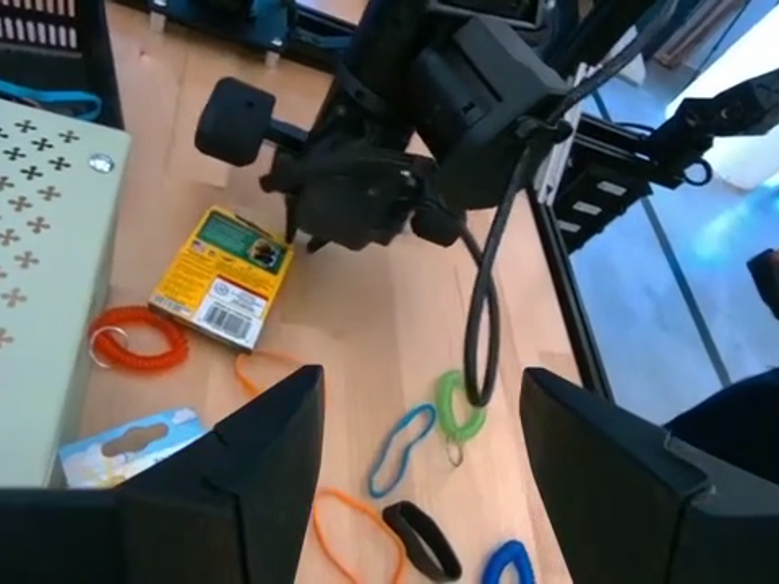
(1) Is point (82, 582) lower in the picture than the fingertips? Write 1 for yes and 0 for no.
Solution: 1.
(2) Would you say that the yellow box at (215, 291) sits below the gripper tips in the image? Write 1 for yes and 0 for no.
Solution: 0.
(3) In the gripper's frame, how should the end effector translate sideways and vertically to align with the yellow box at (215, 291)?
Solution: Go 11.3 cm left and 5.9 cm down.
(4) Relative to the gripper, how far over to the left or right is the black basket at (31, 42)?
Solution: Should be 27.0 cm left.
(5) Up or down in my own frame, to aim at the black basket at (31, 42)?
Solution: In the picture, up.
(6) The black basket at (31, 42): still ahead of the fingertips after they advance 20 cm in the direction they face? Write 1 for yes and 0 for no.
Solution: 1
